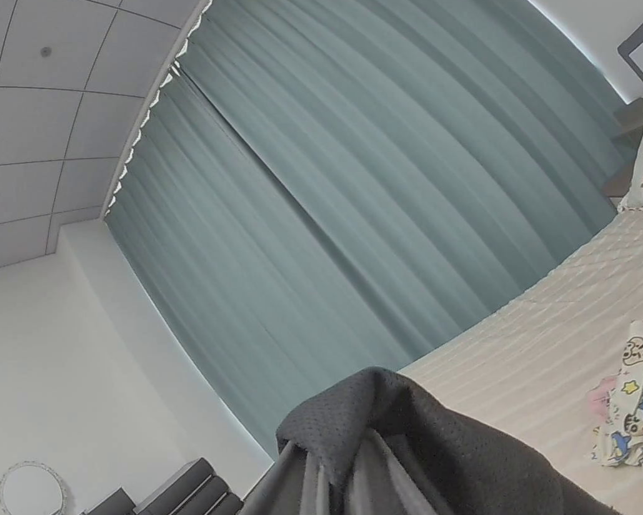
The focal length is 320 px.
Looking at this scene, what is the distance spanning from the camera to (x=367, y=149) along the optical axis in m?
1.608

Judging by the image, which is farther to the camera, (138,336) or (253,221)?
(138,336)

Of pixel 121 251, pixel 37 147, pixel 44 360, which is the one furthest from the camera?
pixel 121 251

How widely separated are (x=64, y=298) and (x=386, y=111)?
3075mm

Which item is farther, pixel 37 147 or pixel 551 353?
pixel 37 147

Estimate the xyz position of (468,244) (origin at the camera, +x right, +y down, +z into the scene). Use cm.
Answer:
(71.4, -6.5, 148.9)

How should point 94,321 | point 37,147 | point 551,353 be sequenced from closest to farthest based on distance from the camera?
1. point 551,353
2. point 37,147
3. point 94,321

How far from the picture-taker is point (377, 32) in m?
1.434

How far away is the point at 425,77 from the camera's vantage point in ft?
4.589

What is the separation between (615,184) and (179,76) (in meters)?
2.713

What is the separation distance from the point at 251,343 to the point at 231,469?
3.594ft

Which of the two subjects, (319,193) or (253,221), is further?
(253,221)

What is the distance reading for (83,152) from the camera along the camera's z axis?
2142mm

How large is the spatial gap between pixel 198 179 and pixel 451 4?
1876 millimetres

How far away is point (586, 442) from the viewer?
382mm

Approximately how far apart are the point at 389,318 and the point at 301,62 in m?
1.513

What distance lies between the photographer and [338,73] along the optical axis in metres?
1.576

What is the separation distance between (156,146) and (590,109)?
9.173 feet

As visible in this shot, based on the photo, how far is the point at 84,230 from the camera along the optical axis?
2.691 metres

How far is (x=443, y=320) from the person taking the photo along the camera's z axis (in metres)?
1.624

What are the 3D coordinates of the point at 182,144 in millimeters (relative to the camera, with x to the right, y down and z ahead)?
(-1008, -816, 2181)

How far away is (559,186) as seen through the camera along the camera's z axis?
4.091ft

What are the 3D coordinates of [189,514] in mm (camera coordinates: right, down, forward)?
(-942, 1811, 1820)
